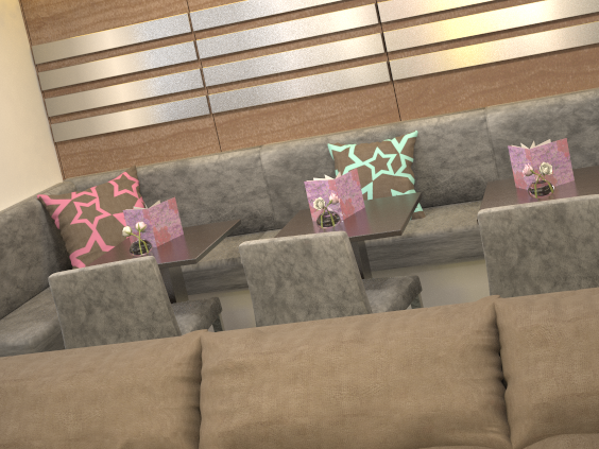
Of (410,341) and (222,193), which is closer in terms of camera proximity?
(410,341)

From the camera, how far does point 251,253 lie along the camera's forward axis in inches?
121

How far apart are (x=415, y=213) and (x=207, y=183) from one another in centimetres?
103

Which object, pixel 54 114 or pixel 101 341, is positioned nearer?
pixel 101 341

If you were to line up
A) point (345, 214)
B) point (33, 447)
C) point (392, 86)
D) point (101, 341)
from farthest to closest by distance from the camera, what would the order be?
point (392, 86), point (345, 214), point (101, 341), point (33, 447)

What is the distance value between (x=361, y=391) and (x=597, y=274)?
90cm

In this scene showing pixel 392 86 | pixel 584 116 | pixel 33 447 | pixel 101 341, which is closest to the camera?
pixel 33 447

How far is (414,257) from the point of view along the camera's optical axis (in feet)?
12.7

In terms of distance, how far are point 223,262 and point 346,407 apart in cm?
188

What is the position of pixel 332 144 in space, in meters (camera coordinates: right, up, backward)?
(0.15, 0.36, -4.24)

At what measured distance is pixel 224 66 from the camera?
14.6 ft

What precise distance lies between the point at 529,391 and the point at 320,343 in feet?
1.71

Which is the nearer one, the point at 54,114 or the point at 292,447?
the point at 292,447

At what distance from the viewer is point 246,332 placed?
2.54m

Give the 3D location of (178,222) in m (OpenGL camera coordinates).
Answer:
(-0.49, 0.01, -3.87)

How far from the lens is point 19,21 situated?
4.63m

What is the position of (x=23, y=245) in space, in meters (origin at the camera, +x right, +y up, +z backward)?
(-1.20, -0.09, -4.19)

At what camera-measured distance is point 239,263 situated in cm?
410

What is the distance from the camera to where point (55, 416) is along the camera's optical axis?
2.57 m

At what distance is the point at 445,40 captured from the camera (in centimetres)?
413

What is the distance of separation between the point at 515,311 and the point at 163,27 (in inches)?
107

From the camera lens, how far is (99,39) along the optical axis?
4.57m

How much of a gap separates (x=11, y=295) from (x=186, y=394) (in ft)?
5.89
